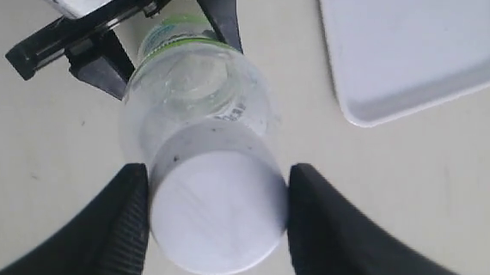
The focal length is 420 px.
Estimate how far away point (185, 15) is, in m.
0.32
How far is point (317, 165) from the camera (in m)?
0.39
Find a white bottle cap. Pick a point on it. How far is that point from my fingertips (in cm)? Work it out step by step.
Where the fingertips would meet: pixel (219, 197), depth ≈ 12.0 cm
White bottle cap: pixel (220, 208), depth ≈ 10.1 cm
Forward = object depth - fingertip depth = 10.1 - 12.0 = -1.9 cm
Right of the fingertips ≈ 0.0 cm
Down from the fingertips ≈ -0.3 cm
Total distance = √(forward² + right² + down²) = √((-1.9)² + 0.0² + (-0.3)²) = 1.9 cm
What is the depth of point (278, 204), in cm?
10.7
